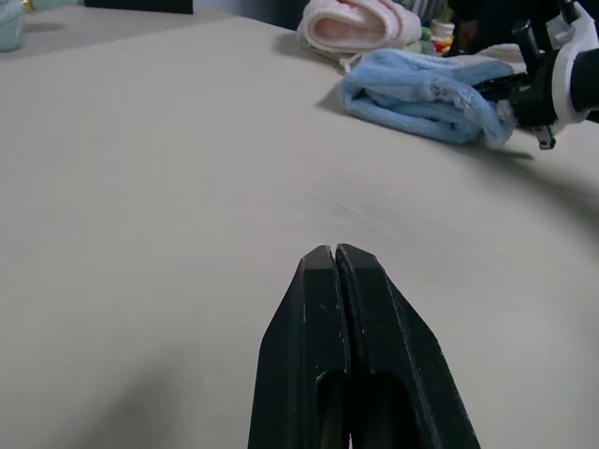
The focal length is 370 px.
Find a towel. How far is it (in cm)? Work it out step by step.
Position in the image: (408, 93)
Opposite edges: (339, 87), (494, 103)
Size in the image = sqrt((494 - 339)**2 + (103 - 87)**2) = 156 px
Physical size ~ 14.5 cm
Depth = focal length * physical size / size in the image = 370 * 14.5 / 156 = 34.4 cm
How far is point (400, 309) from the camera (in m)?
0.070
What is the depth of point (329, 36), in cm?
49.4
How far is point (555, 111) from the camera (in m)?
0.293
